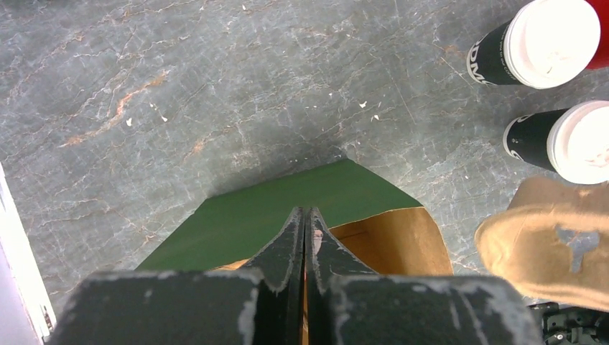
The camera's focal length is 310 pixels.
In the gripper's forward direction, the gap from the tips to the matt dark paper cup at x=556, y=139 measures 155 millimetres.
Of the smooth white plastic lid at x=552, y=37 and the brown pulp cup carrier at x=525, y=255, the one the claw is nearest to is the brown pulp cup carrier.
I need to move sideways to line up with the matt dark paper cup at x=556, y=139, and the move is 268 millimetres to the right.
